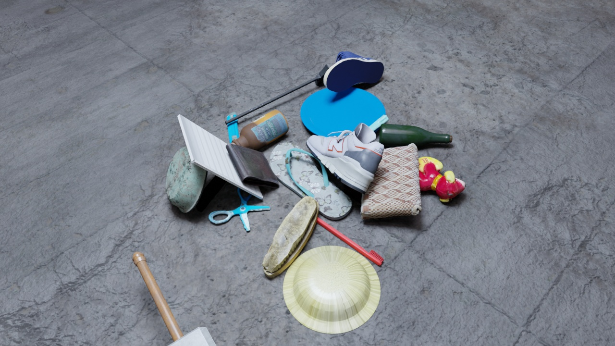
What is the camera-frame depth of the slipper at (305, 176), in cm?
100.6
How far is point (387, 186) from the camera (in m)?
0.936
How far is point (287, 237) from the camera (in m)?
0.875
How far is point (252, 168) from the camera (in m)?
0.975
